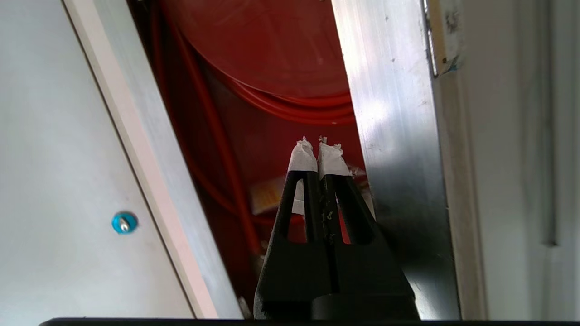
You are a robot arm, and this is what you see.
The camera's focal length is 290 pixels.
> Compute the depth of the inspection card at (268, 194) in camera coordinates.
That's 54.8 centimetres.
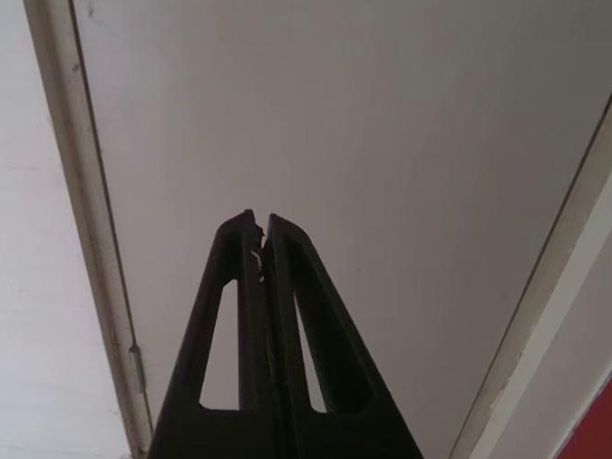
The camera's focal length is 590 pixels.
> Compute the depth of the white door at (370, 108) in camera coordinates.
That's 60.6 centimetres.
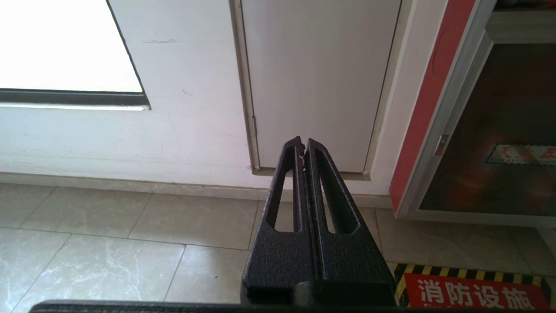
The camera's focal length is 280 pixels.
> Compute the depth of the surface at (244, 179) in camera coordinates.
That's 143.8 centimetres.
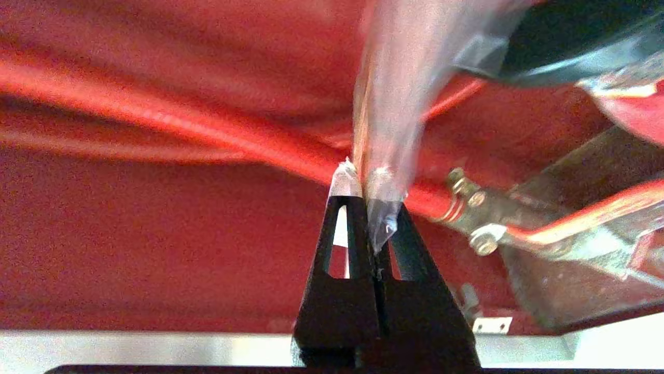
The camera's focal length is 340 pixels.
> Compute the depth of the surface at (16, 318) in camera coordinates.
That's 15.7 centimetres.
